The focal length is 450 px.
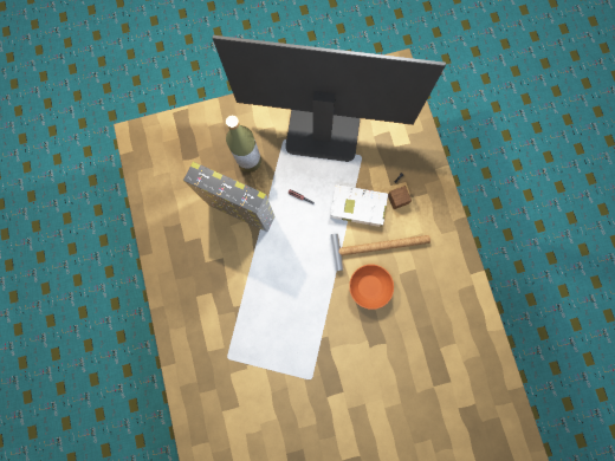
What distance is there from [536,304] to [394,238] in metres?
1.123

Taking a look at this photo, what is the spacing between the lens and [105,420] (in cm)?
201.1

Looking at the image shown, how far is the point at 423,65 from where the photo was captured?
95.1 cm

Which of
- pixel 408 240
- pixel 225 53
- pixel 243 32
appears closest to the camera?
pixel 225 53

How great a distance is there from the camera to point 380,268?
4.255 feet

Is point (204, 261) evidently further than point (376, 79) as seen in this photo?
Yes

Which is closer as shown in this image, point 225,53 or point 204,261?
point 225,53

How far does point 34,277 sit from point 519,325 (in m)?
2.296

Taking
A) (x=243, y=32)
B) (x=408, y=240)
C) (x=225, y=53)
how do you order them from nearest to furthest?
(x=225, y=53), (x=408, y=240), (x=243, y=32)

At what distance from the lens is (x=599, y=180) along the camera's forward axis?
2170 mm

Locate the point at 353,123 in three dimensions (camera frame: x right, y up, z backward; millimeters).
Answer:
(143, 336, -1396)

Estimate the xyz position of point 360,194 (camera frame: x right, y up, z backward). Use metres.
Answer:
(0.156, 0.107, -1.327)

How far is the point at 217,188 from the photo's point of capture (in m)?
1.092

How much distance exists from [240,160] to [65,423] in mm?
1592

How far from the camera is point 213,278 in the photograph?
4.365 ft

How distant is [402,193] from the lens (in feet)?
4.319

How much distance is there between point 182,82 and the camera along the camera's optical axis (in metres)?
2.288

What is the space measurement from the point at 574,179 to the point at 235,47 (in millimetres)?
1878

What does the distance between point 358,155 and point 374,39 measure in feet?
3.971

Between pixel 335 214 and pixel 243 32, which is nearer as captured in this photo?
pixel 335 214

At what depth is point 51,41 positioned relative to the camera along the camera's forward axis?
7.672ft

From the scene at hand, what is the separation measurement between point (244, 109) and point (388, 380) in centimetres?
93.4

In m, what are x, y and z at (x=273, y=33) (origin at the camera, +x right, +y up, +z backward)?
(-0.177, 1.034, -2.327)
